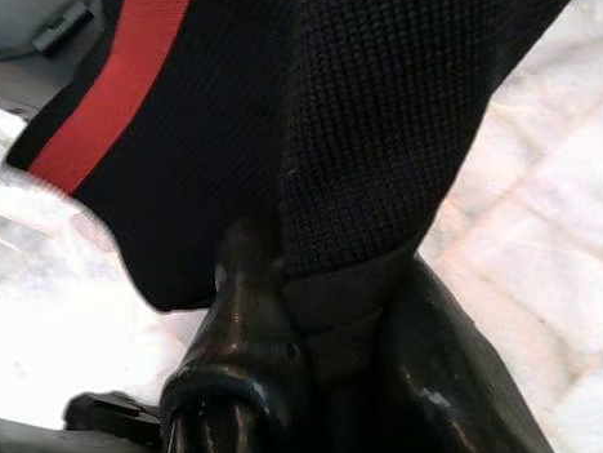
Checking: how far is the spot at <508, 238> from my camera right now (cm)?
Roughly 84.1 cm.
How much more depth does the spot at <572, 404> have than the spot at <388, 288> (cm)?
Roughly 67.6 cm.
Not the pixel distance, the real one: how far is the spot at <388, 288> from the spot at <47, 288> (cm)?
Roughly 82.2 cm.
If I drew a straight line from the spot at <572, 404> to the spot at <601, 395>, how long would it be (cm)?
Roughly 4.1 cm.
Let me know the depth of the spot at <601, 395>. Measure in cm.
Roughly 74.8 cm.
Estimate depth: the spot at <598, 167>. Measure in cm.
Roughly 89.5 cm.
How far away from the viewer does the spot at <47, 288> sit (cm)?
Roughly 77.6 cm.
